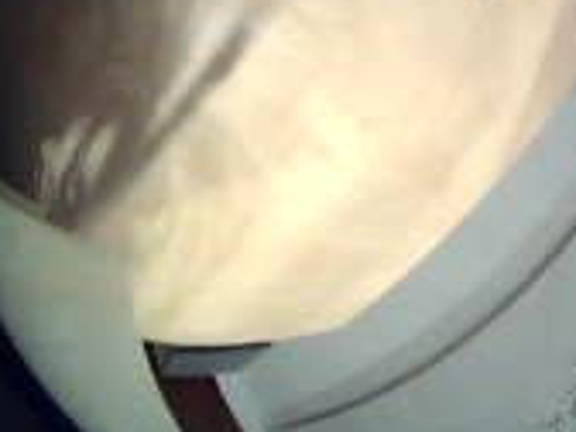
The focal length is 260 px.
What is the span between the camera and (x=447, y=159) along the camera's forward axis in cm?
16.0

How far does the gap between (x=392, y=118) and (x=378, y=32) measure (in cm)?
4.7

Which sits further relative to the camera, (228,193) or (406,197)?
(406,197)

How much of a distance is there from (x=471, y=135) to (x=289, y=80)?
0.146 meters

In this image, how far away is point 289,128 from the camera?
0.101 metres

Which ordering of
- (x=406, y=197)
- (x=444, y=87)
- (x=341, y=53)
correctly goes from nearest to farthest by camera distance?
(x=341, y=53)
(x=444, y=87)
(x=406, y=197)

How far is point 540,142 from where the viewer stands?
468mm

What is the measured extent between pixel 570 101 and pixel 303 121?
845 millimetres

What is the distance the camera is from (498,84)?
113mm

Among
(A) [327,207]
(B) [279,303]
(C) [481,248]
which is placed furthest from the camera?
(C) [481,248]

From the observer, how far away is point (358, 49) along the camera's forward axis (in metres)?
0.078

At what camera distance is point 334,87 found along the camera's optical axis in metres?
0.090

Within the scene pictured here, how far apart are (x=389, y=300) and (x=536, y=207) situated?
52.7cm

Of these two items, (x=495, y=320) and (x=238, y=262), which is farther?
(x=495, y=320)

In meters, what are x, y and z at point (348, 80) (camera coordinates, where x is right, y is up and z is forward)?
(0.020, 0.051, 0.089)

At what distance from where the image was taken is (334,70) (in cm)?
8.3

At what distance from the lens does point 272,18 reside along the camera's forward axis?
0.214 feet

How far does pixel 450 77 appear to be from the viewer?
9.9cm

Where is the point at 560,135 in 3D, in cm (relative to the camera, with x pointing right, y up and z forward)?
(72.1, 14.2, 41.8)

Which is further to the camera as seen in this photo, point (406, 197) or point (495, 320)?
point (495, 320)

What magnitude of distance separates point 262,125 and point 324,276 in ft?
0.515

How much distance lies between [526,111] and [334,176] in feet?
0.672

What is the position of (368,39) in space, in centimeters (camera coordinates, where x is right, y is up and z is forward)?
(2.5, 6.2, 7.5)
